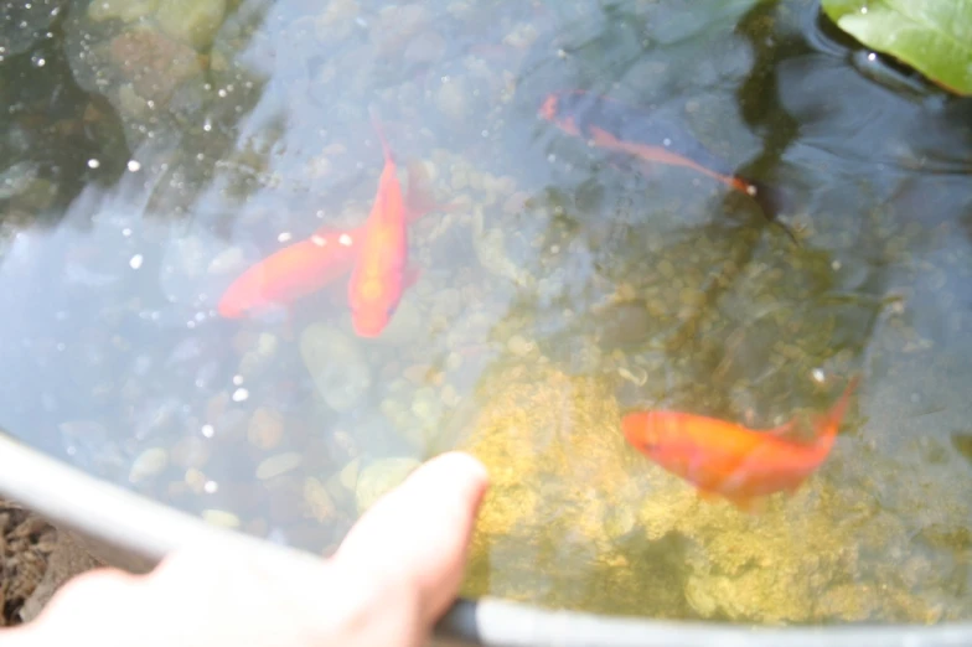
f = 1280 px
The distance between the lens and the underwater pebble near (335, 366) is 24 inches.
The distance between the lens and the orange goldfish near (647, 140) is 25 inches.
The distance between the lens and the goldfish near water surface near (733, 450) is 22 inches.
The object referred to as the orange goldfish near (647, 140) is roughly 5 inches long.
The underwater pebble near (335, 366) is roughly 1 inch across.
